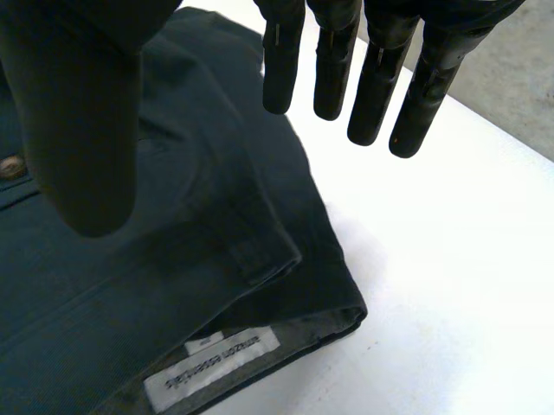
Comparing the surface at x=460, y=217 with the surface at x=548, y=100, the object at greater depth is the surface at x=548, y=100.
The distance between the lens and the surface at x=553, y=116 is 20.1 inches.
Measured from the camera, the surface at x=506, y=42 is 20.5 inches away.
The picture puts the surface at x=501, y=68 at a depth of 21.1 inches.
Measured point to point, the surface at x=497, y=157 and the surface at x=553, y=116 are 4.5 inches apart.
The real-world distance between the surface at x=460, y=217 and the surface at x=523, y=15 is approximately 13.1 inches.
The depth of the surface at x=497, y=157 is 19.7 inches.
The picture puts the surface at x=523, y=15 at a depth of 19.6 inches.
